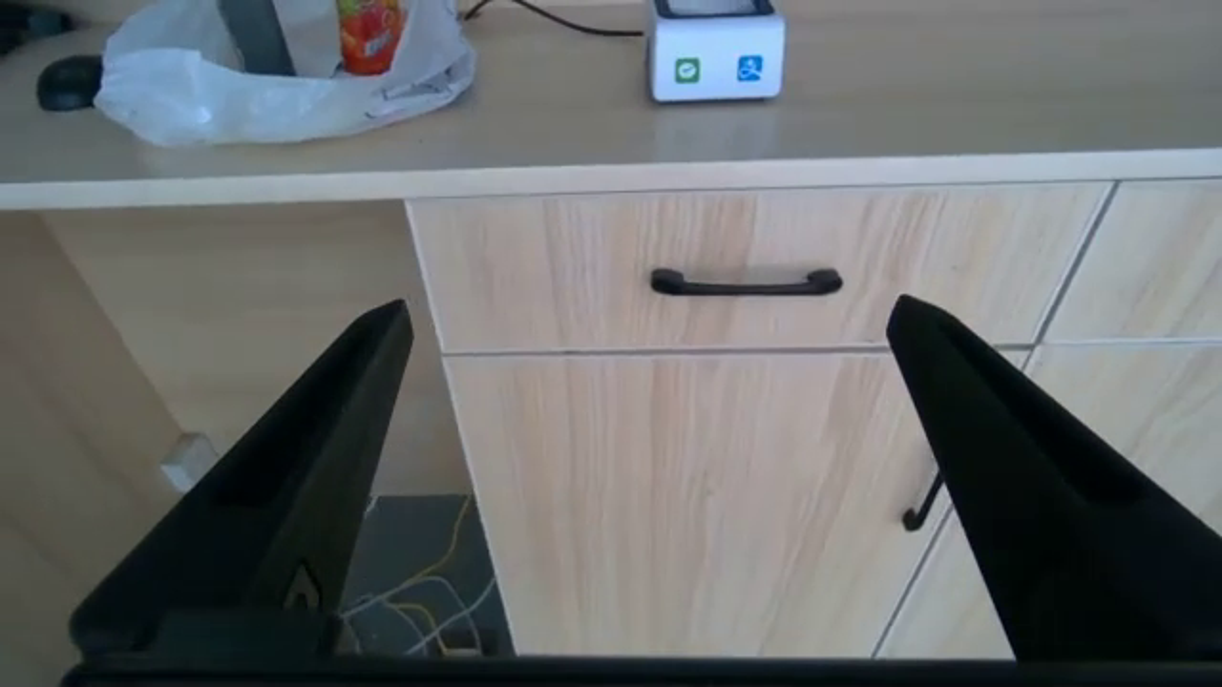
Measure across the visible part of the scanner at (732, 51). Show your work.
Physical size: about 9.0 cm
Edges: (646, 51), (783, 51)
Size in pixels = 783 - 646 = 137 px
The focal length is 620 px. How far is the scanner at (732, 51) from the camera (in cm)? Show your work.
Depth = focal length * physical size / size in pixels = 620 * 9.0 / 137 = 40.7 cm
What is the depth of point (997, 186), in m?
0.35
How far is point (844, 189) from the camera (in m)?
0.36
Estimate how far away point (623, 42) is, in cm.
53.3
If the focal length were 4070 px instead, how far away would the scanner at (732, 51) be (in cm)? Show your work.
Depth = focal length * physical size / size in pixels = 4070 * 9.0 / 137 = 267.4 cm
